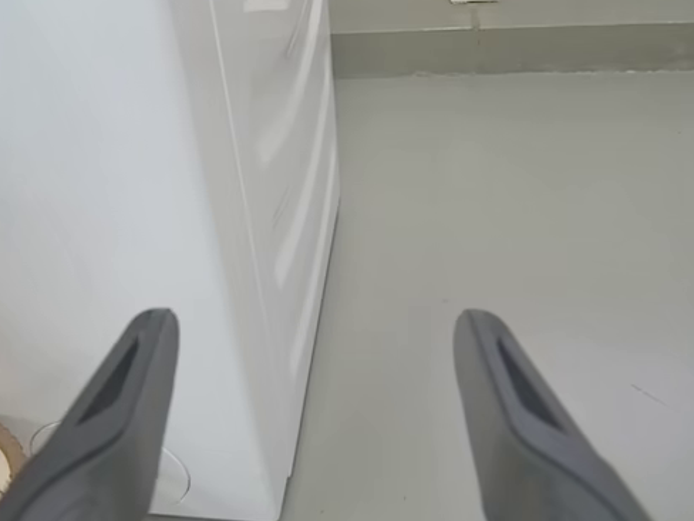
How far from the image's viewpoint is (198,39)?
26.3 centimetres

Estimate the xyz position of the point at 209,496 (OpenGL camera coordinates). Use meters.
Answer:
(-0.087, -0.143, -0.431)

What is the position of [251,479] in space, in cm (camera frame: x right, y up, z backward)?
(-5.9, -12.7, -41.3)

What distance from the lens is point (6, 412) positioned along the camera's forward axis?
0.39m

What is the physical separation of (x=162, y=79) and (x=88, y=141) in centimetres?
4.5

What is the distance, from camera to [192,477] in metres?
0.42

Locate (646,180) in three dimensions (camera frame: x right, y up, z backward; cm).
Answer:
(29.4, 8.2, -72.2)

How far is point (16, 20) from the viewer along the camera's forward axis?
0.787 feet

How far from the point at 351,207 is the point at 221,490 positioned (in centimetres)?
36.5

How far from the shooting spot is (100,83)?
25.2 centimetres

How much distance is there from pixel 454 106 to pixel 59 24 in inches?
26.02

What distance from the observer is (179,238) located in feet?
0.97

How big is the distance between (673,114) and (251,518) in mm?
642

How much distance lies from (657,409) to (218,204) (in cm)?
38.0

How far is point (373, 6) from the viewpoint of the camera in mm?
885

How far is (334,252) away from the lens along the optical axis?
0.68 metres

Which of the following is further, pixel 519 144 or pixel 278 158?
pixel 519 144

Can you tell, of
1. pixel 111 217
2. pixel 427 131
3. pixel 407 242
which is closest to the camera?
pixel 111 217

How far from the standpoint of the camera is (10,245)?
31.0 cm

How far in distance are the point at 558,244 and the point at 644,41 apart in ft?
1.12

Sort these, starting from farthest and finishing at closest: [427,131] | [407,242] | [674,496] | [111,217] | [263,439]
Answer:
1. [427,131]
2. [407,242]
3. [674,496]
4. [263,439]
5. [111,217]

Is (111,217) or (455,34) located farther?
(455,34)

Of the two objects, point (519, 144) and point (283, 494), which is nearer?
point (283, 494)
